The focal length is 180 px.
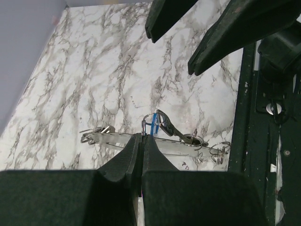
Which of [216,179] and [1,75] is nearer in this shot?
[216,179]

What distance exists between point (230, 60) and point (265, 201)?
1.105ft

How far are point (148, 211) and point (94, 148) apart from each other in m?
0.501

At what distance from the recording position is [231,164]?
397mm

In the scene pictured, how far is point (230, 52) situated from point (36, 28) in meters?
0.798

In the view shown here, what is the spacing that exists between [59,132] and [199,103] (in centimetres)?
41.6

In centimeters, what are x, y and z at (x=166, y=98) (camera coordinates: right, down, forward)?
(3.9, -4.6, 49.5)

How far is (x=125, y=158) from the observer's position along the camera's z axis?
92 mm

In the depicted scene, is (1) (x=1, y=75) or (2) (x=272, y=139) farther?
(1) (x=1, y=75)

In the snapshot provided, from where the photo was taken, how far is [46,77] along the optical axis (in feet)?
2.146

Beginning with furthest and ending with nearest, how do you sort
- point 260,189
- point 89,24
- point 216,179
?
point 89,24, point 260,189, point 216,179

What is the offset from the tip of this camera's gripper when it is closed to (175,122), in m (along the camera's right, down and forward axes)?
(0.065, 0.001, 0.315)

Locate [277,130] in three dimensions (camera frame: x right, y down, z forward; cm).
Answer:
(27.0, 3.3, 39.3)

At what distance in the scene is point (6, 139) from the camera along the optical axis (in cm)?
60.2

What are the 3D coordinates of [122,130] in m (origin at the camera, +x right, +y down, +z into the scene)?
(-0.081, 0.040, 0.497)

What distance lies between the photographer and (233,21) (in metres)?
0.096

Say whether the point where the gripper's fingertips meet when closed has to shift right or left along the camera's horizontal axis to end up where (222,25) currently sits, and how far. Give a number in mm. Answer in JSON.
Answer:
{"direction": "right", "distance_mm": 45}

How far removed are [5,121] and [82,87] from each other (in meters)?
0.308

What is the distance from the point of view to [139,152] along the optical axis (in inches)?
4.09

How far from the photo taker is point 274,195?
0.357m

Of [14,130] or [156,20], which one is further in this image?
[14,130]

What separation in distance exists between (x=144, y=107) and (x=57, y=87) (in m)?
0.331

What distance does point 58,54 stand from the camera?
680 millimetres

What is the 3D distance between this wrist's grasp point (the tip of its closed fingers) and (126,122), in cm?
35.6

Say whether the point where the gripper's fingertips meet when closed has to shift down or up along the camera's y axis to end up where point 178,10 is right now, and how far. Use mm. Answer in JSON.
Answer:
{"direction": "up", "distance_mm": 95}

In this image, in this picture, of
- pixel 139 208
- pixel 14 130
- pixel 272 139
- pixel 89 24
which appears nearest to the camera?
pixel 139 208

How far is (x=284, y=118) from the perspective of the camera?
394 mm
